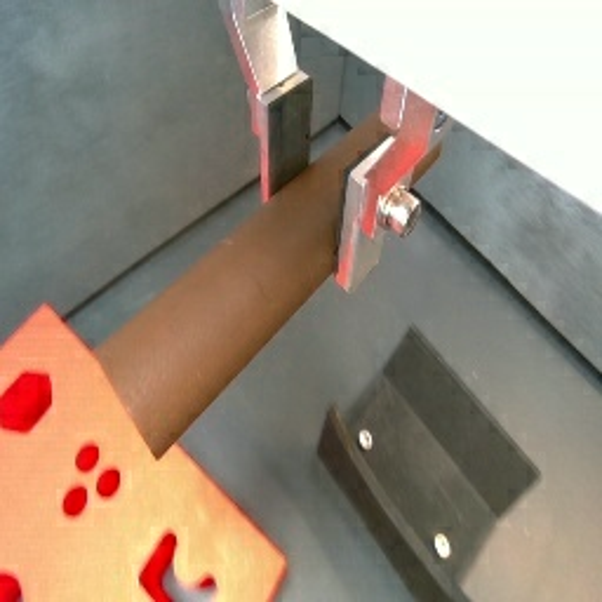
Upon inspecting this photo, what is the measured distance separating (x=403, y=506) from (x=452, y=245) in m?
0.211

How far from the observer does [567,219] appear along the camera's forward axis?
33.3 cm

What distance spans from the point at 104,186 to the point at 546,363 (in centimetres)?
41.8

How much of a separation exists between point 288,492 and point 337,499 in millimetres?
38

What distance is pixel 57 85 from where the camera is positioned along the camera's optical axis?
301mm

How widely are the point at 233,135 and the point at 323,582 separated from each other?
316mm

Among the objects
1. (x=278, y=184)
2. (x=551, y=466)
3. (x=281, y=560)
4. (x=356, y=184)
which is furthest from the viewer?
(x=551, y=466)

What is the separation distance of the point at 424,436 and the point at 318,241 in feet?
0.686

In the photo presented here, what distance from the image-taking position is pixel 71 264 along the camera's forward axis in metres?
0.322

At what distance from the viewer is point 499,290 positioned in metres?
0.363

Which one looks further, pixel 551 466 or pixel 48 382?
pixel 551 466

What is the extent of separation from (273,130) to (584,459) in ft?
1.079

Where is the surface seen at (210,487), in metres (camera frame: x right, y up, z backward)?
(-0.053, -0.088, -0.232)

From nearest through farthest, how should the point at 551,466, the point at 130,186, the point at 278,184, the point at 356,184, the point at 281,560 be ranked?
the point at 356,184, the point at 278,184, the point at 281,560, the point at 551,466, the point at 130,186

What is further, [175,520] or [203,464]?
[203,464]

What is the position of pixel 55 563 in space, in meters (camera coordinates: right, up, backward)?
(-0.139, -0.114, -0.213)

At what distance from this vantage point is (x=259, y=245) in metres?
0.128

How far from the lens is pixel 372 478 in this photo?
9.10 inches

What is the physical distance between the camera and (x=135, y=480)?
0.761ft

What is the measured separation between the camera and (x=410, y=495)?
277 millimetres

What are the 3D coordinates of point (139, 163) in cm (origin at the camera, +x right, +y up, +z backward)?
(-14.3, 9.8, -33.9)

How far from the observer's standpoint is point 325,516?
0.903 ft
